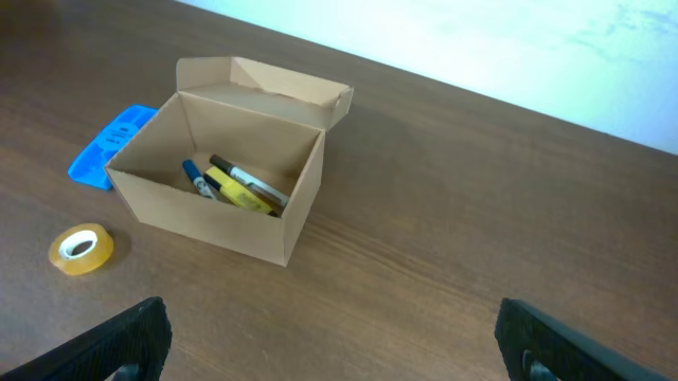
If the yellow tape roll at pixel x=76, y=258 slid straight away from the gripper, which way would it move across this image, left or right? Answer: left
If the yellow tape roll were knocked straight sideways toward the farther of the photo's left and right edges, which edge would it head for, left or right? Answer: right
